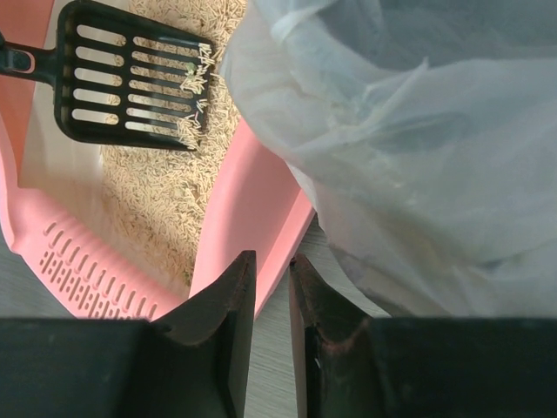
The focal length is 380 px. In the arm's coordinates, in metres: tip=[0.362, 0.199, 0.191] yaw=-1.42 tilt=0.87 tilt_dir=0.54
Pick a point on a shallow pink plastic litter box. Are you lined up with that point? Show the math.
Shallow pink plastic litter box: at (258, 211)
Going straight down, the gripper lands at: (356, 220)
Gap right in the image ≈ -0.034 m
Gap up in the image ≈ 0.013 m
Image right, in the arm's axes = (cos(yaw), sin(yaw)) = (cos(-1.42), sin(-1.42)) = (0.150, -0.989)
Image up, in the arm's axes = (-sin(yaw), cos(yaw)) = (0.989, 0.150)
Move = gap right * image right + gap up * image up = -0.034 * (0.150, -0.989) + 0.013 * (0.989, 0.150) = (0.008, 0.036) m
New position = tip + move = (0.362, 0.199) + (0.008, 0.036) = (0.370, 0.235) m
Length of the move = sqrt(0.008^2 + 0.036^2) = 0.037 m
Lined up (within 0.02 m)? 0.037 >= 0.02, so no
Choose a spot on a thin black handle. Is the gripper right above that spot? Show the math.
Thin black handle: at (20, 61)
Going straight down, the gripper lands at: (356, 220)
Gap right in the image ≈ -0.202 m
Gap up in the image ≈ 0.112 m
Image right, in the arm's axes = (cos(yaw), sin(yaw)) = (cos(-1.42), sin(-1.42)) = (0.150, -0.989)
Image up, in the arm's axes = (-sin(yaw), cos(yaw)) = (0.989, 0.150)
Move = gap right * image right + gap up * image up = -0.202 * (0.150, -0.989) + 0.112 * (0.989, 0.150) = (0.080, 0.217) m
New position = tip + move = (0.362, 0.199) + (0.080, 0.217) = (0.442, 0.416) m
Length of the move = sqrt(0.080^2 + 0.217^2) = 0.231 m
Lined up (within 0.02 m)? 0.231 >= 0.02, so no
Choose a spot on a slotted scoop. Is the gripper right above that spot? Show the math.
Slotted scoop: at (117, 65)
Going straight down, the gripper lands at: (356, 220)
Gap right in the image ≈ -0.174 m
Gap up in the image ≈ 0.120 m
Image right, in the arm's axes = (cos(yaw), sin(yaw)) = (cos(-1.42), sin(-1.42)) = (0.150, -0.989)
Image up, in the arm's axes = (-sin(yaw), cos(yaw)) = (0.989, 0.150)
Move = gap right * image right + gap up * image up = -0.174 * (0.150, -0.989) + 0.120 * (0.989, 0.150) = (0.093, 0.190) m
New position = tip + move = (0.362, 0.199) + (0.093, 0.190) = (0.455, 0.389) m
Length of the move = sqrt(0.093^2 + 0.190^2) = 0.212 m
Lined up (within 0.02 m)? 0.212 >= 0.02, so no
